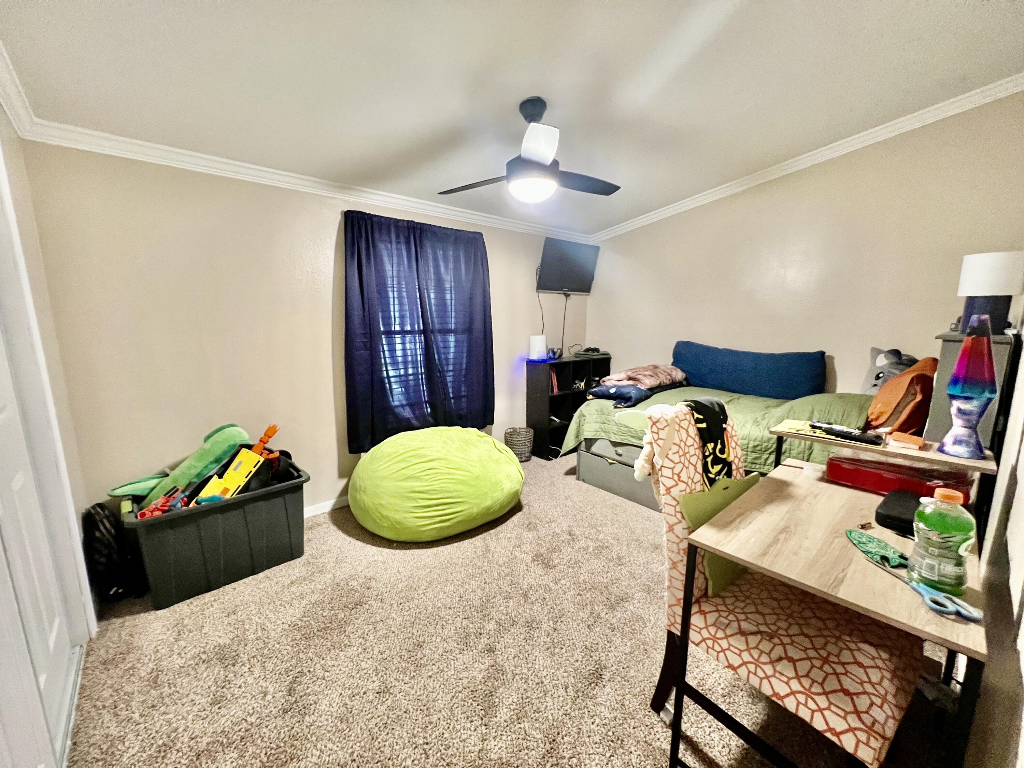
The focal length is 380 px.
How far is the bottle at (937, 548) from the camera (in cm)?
77.9
